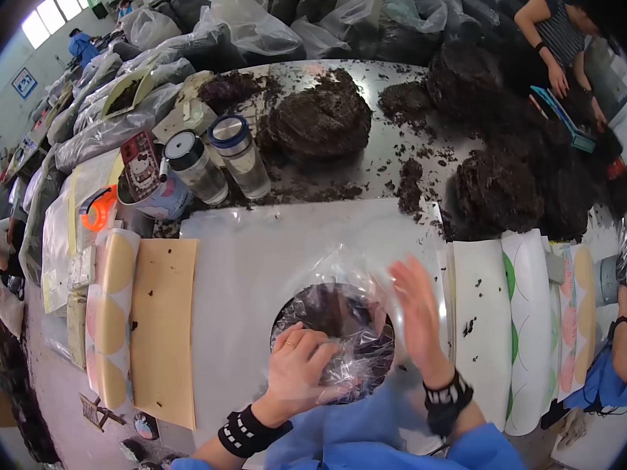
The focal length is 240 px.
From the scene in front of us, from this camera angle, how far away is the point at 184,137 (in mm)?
344

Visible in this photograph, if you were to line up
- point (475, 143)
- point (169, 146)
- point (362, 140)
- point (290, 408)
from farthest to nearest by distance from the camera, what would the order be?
point (475, 143), point (362, 140), point (169, 146), point (290, 408)

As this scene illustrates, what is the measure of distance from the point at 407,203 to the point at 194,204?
18.40 inches

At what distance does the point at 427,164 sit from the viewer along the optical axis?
52.7 centimetres

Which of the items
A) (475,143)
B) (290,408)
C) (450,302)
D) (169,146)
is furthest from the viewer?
(475,143)

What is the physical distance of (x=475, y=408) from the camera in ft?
0.794

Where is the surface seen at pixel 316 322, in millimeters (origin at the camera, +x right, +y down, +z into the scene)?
(4, 123, 322)

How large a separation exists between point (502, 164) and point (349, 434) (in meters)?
0.653

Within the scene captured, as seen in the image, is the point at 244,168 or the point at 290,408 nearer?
the point at 290,408

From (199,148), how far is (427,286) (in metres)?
0.417

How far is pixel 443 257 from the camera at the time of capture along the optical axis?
450 millimetres

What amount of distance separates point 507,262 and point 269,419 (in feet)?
1.867

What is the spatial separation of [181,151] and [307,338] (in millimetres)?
345

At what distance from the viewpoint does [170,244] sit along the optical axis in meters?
0.455

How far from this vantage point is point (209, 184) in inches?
17.13

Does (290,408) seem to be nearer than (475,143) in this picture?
Yes

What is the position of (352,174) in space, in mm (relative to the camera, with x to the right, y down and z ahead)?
(87, -134, 520)

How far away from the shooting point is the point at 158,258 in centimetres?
44.1

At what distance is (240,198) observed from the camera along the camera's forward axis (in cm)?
50.2

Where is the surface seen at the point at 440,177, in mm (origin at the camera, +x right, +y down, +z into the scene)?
(307, -143, 513)

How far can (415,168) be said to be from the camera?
1.653 ft

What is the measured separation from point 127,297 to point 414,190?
65.5 cm
